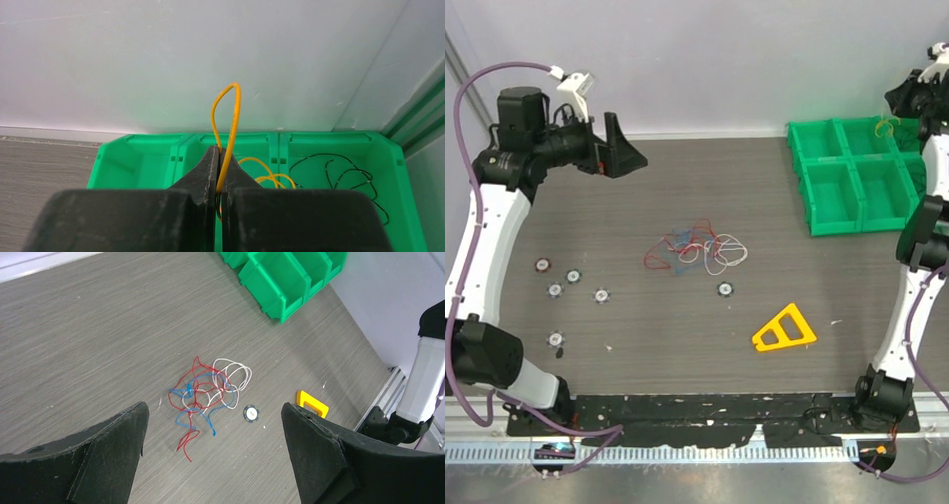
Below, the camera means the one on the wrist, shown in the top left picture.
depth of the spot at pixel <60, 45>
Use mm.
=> around 223 millimeters
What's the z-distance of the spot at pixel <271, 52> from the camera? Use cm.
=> around 18.8 centimeters
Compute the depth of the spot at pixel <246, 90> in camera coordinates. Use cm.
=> around 24.3 centimeters
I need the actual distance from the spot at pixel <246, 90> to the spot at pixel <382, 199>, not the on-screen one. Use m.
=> around 0.189 meters
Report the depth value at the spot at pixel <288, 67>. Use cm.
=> around 20.1 centimeters
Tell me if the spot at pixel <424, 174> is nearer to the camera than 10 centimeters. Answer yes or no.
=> no
